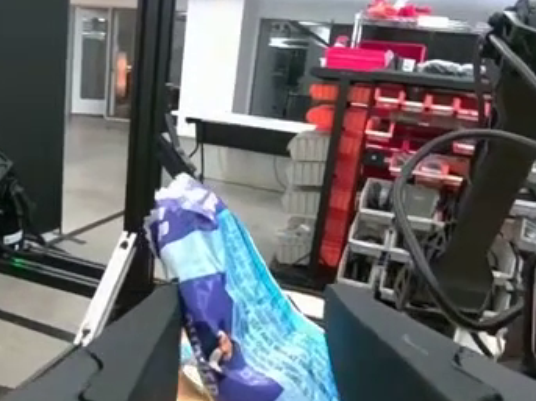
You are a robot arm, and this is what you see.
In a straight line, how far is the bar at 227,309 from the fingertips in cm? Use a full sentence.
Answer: The distance separating the bar at 227,309 from the fingertips is 0.6 cm.
